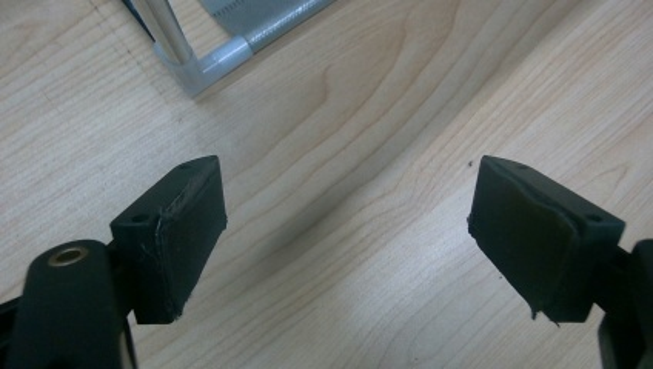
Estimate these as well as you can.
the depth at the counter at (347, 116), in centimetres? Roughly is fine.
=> 16 centimetres
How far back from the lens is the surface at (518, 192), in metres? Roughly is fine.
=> 0.08 metres
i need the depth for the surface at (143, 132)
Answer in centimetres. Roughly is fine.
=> 15 centimetres
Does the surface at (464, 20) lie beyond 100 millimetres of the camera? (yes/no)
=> yes
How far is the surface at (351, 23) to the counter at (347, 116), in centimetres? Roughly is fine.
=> 5 centimetres
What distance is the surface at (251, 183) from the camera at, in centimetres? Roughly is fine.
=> 15 centimetres
